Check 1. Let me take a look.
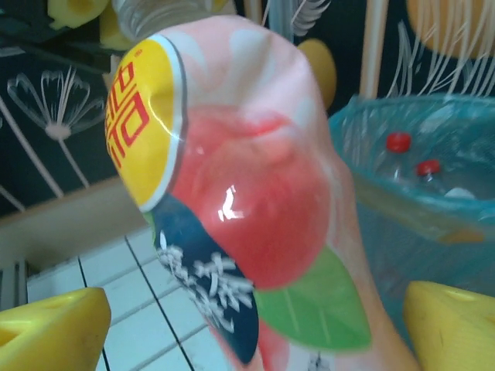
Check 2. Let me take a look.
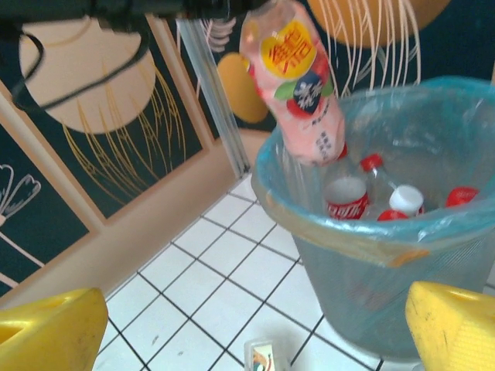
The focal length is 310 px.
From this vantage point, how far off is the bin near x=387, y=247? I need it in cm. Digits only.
22.9

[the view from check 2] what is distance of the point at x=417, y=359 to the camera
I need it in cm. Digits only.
38.3

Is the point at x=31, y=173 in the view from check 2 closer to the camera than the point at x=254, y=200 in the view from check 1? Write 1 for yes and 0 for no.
0

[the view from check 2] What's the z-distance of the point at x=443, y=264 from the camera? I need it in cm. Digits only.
25.6

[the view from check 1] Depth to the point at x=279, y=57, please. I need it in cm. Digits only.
7.9

